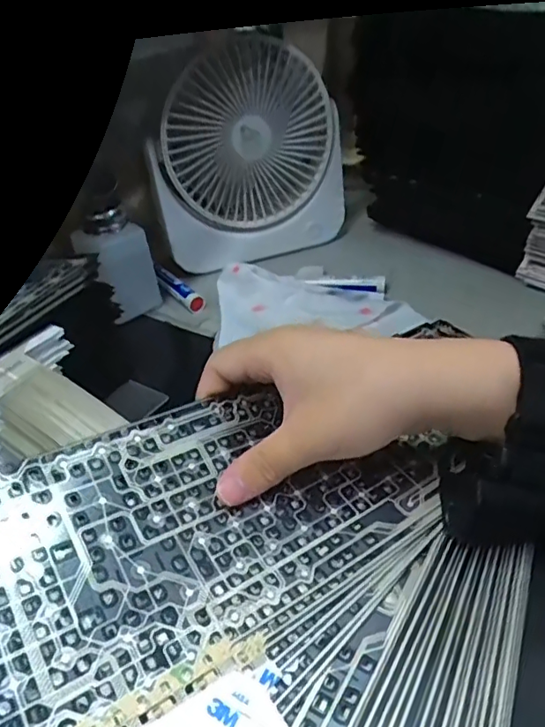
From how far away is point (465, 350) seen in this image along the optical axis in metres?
0.275

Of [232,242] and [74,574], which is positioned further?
[232,242]

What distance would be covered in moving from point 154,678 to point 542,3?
54.1cm

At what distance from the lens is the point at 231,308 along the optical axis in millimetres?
474

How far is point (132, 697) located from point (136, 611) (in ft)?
0.105

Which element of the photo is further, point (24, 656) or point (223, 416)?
point (223, 416)

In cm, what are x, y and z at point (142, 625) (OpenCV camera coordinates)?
(-5.4, 10.9, 23.0)

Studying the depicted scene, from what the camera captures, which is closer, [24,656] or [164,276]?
[24,656]

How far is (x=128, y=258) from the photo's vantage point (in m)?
0.495

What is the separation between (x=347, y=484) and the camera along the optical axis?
29.8 cm

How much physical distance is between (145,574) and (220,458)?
2.86 inches

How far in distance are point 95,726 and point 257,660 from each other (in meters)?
0.064

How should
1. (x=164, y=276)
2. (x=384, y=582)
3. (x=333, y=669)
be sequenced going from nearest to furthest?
1. (x=333, y=669)
2. (x=384, y=582)
3. (x=164, y=276)

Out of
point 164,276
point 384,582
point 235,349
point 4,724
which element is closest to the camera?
point 4,724

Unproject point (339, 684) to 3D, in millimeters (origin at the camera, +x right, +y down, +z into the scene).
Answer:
(27, 130, 225)

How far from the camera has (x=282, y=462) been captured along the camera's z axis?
0.276 metres

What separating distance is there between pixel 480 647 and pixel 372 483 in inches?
3.53

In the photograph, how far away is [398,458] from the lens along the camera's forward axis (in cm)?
31.3

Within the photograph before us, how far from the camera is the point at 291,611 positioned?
244 millimetres

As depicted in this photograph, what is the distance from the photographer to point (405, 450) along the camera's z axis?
31.8 cm

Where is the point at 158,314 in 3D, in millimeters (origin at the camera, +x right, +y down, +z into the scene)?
(-107, -46, 522)

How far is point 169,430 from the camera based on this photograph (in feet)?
0.973
